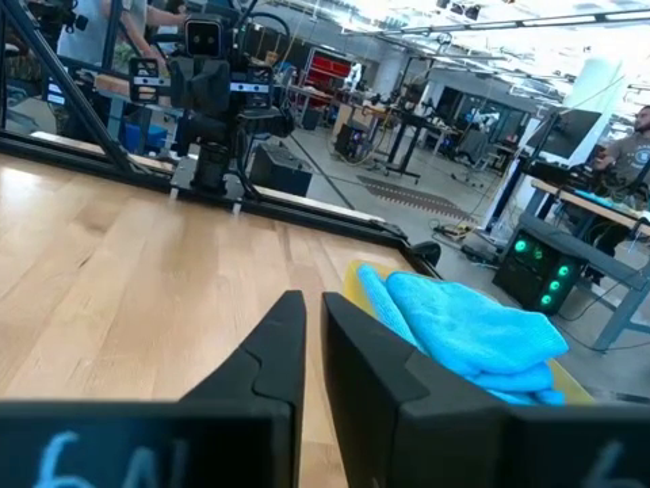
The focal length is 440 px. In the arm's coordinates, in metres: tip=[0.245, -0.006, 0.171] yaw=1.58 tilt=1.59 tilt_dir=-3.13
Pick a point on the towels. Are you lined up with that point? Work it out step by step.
Towels: at (473, 332)
Where the gripper would land if lowered straight down: below the picture
Gap right in the picture ≈ 0.188 m
Gap up in the picture ≈ 0.222 m
Picture right, in the arm's axes = (cos(yaw), sin(yaw)) = (cos(1.58), sin(1.58)) = (-0.009, 1.000)
Picture up, in the arm's axes = (-sin(yaw), cos(yaw)) = (-1.000, -0.009)
Move = gap right · picture right + gap up · picture up = 0.188 · (-0.009, 1.000) + 0.222 · (-1.000, -0.009) = (-0.224, 0.186) m
New position = tip + move = (0.245, -0.006) + (-0.224, 0.186) = (0.021, 0.180) m
Length of the move = √((-0.224)² + 0.186²) = 0.291 m
Lined up (within 0.02 m)? 0.291 ≥ 0.02, so no
